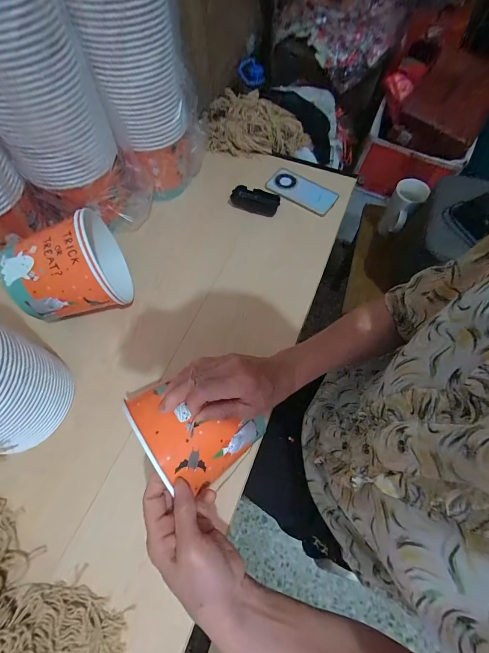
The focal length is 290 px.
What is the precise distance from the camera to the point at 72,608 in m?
0.369

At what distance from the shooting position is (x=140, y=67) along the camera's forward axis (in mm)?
438

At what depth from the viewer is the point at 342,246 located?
49.10 inches

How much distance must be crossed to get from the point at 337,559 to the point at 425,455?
1.011ft

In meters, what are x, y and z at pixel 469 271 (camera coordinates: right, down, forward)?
(0.242, -0.059, 0.311)

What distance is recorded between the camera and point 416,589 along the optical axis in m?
0.230

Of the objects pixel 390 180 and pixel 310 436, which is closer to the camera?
pixel 310 436

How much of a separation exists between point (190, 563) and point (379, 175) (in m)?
1.457

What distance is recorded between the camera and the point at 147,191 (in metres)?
0.595

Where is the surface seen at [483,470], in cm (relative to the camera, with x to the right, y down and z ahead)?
(17.3, 10.4, 21.0)

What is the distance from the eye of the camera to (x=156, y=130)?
523 millimetres

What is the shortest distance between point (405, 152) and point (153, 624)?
152.3 cm

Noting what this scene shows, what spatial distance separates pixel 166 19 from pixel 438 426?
2.028ft

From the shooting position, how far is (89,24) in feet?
1.267

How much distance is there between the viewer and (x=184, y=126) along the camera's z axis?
55.5 cm

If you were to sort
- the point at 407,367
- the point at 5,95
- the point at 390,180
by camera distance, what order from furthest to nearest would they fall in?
1. the point at 390,180
2. the point at 5,95
3. the point at 407,367

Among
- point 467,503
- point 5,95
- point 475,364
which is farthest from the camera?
point 5,95

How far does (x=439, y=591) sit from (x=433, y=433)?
0.112 metres

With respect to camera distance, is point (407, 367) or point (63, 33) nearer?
point (407, 367)

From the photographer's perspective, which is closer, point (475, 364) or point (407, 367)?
point (475, 364)

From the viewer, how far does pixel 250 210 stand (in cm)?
66.4

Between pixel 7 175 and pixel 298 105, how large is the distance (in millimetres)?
1031

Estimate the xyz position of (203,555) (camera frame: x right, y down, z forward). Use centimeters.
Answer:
(-3.7, 20.5, 25.9)
